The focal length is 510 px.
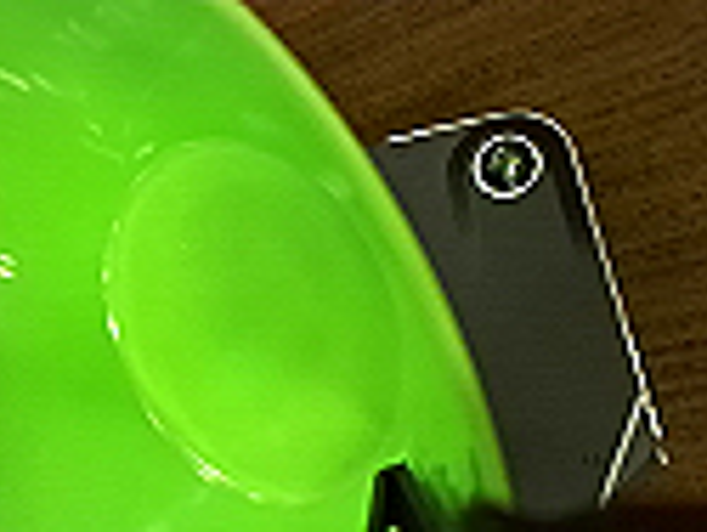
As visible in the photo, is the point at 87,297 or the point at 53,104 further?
the point at 87,297

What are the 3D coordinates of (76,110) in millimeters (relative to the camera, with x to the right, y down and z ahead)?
(-82, -46, 148)

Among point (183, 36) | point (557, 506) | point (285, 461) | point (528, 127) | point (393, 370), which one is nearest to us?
point (183, 36)

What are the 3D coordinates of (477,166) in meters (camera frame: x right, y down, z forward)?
(0.105, -0.084, 0.438)

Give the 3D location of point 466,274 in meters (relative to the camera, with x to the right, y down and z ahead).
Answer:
(0.093, 0.007, 0.427)

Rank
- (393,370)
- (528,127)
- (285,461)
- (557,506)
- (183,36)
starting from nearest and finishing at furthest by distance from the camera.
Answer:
1. (183,36)
2. (393,370)
3. (285,461)
4. (557,506)
5. (528,127)

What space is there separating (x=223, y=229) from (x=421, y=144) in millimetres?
339

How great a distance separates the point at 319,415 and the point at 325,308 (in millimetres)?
35

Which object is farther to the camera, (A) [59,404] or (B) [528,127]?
(B) [528,127]

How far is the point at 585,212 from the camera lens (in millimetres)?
415

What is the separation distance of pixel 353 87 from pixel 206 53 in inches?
18.59

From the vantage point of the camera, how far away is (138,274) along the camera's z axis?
172mm

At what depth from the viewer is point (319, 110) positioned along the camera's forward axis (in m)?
0.10

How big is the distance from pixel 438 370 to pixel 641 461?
35.4 cm

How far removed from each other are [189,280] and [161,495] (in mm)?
73

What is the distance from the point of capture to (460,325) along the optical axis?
0.42m

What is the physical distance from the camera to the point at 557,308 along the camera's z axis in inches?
15.83

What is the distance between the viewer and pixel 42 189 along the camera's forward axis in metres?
0.16

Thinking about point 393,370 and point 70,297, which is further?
point 70,297

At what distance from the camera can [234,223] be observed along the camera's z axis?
0.16 meters

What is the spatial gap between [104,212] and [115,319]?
37mm

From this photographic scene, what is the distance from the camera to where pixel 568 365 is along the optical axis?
1.285 ft

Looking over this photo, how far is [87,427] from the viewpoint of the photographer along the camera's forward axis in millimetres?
170
